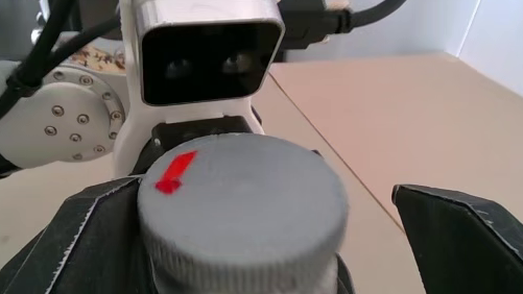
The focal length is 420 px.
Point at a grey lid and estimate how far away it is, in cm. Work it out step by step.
Location: (254, 220)
Opposite edges: (140, 214), (347, 214)
Size in the image = 347 - 140 = 207 px
Actual size ≈ 4.3 cm
Depth = focal length * actual size / size in the image = 420 * 4.3 / 207 = 8.7 cm
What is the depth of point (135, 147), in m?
0.15
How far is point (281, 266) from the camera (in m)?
0.07
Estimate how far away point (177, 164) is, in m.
0.10
